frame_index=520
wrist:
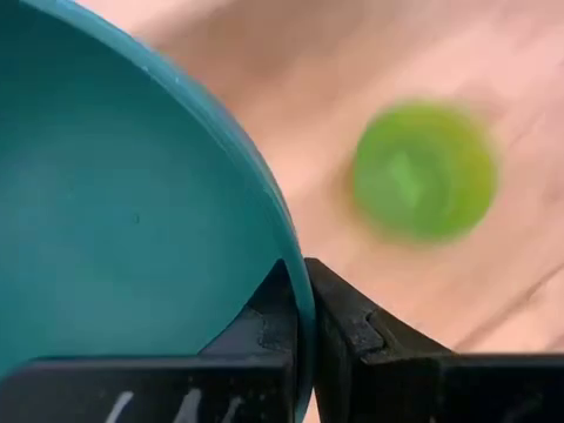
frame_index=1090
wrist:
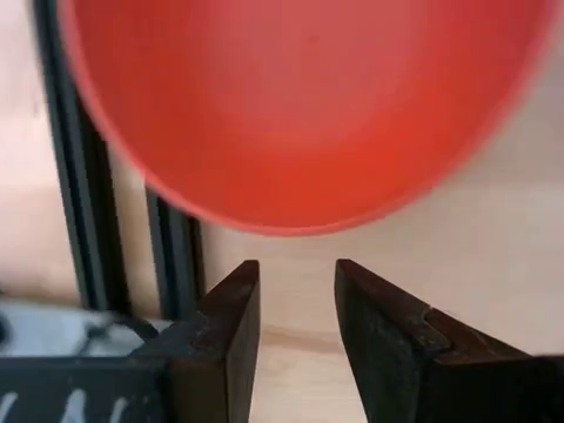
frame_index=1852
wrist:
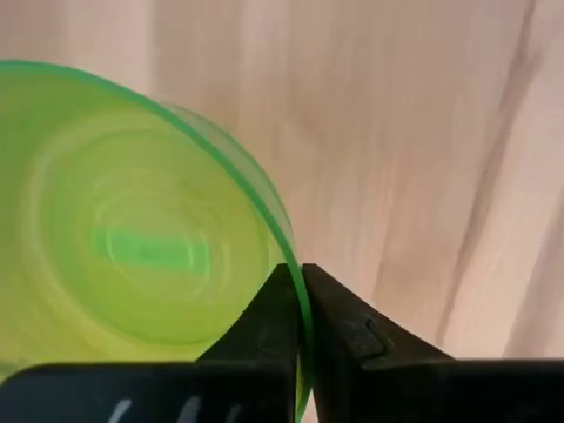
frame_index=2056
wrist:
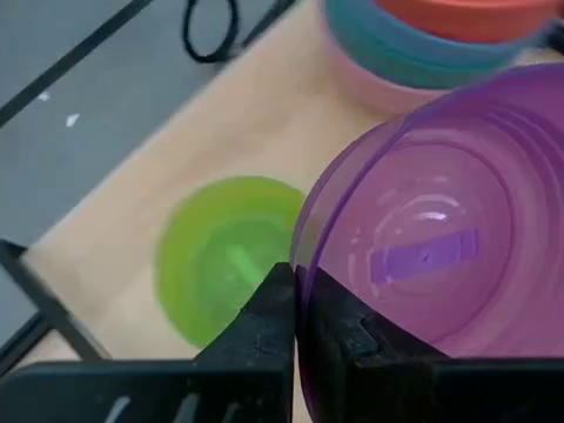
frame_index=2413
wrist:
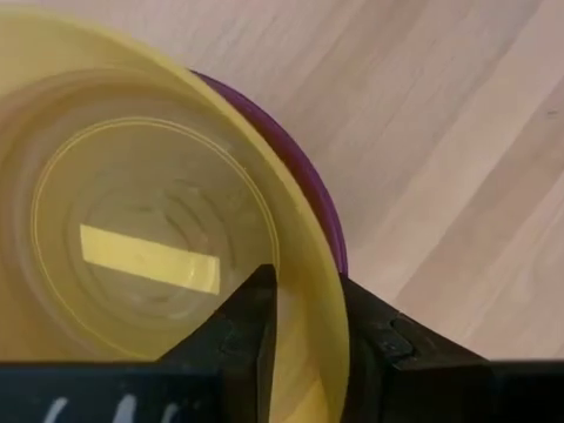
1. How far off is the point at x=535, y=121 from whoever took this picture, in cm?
about 29.5 cm
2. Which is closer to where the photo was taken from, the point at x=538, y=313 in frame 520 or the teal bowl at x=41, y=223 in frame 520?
the teal bowl at x=41, y=223 in frame 520
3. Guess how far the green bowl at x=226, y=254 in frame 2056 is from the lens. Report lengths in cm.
about 28.5 cm
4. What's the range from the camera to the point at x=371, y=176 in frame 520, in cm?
about 35.1 cm
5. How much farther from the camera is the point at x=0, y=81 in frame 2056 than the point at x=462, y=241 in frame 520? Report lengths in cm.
111.0 cm
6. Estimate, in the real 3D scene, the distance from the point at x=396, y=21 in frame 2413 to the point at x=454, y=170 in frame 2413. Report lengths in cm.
about 11.9 cm
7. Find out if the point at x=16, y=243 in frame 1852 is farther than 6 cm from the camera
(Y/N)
Y
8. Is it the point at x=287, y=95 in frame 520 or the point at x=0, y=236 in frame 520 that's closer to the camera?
the point at x=0, y=236 in frame 520
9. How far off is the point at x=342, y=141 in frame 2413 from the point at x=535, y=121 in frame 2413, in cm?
about 14.7 cm
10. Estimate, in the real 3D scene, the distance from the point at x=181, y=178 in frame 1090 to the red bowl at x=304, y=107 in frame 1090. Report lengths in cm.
about 7.3 cm
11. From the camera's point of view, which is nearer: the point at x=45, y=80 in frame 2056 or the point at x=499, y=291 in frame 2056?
the point at x=499, y=291 in frame 2056
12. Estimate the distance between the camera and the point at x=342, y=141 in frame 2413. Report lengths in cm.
about 29.1 cm
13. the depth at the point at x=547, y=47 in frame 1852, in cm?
about 19.7 cm
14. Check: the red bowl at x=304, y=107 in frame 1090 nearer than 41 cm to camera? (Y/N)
Y
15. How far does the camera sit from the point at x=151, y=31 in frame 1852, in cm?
about 19.3 cm
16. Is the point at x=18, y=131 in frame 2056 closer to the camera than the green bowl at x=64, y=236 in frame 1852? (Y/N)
N
